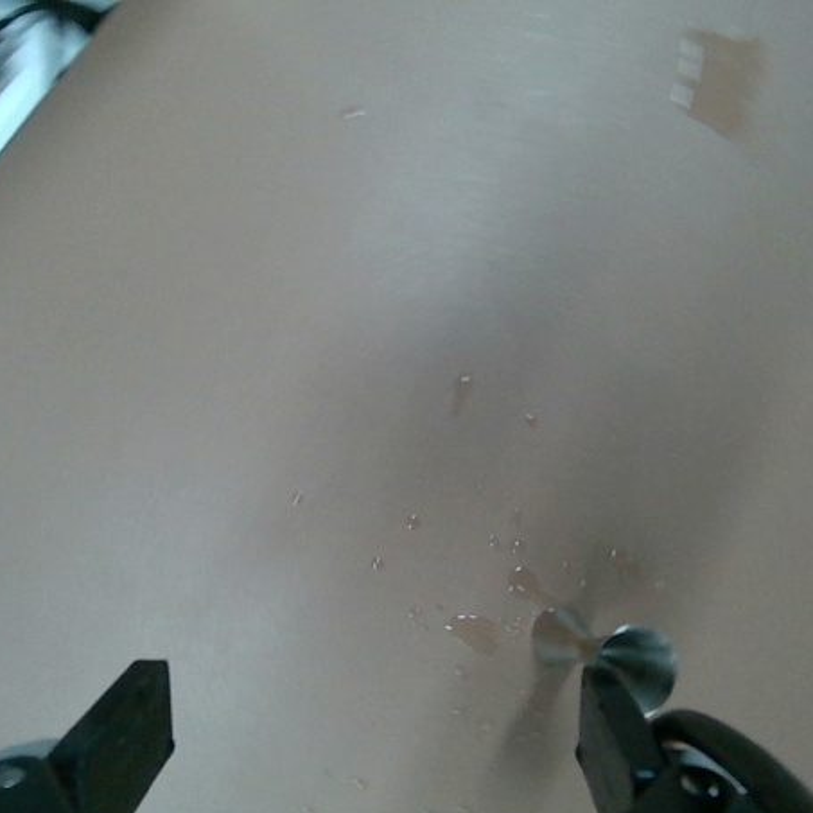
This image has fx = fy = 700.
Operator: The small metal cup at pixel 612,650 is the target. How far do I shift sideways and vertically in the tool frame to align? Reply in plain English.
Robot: You'd move 4.7 inches right and 3.0 inches down.
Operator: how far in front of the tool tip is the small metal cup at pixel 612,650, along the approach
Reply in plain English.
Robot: Still 8.7 inches.
